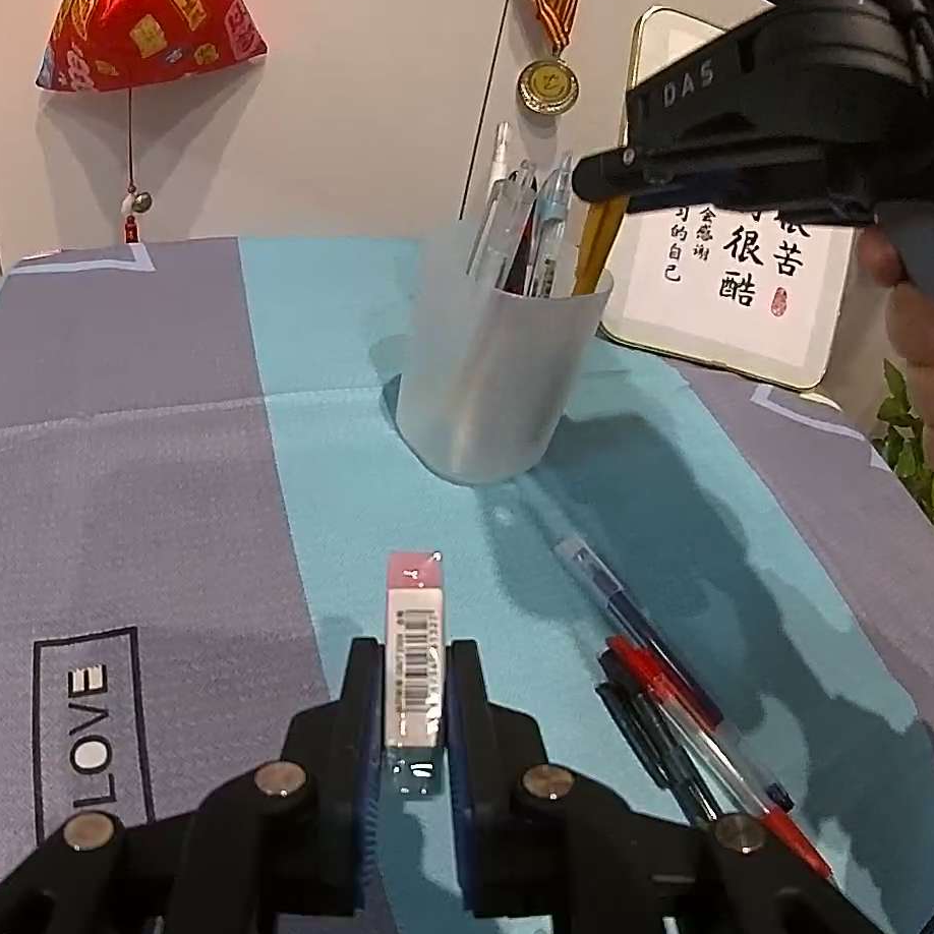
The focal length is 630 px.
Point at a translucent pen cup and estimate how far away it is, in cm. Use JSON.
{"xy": [501, 377], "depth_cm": 23.0}
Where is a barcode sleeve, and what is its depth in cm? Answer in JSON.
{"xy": [414, 652], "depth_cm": 11.9}
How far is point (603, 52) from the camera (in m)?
0.518
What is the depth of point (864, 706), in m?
0.218
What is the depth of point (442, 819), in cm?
17.2
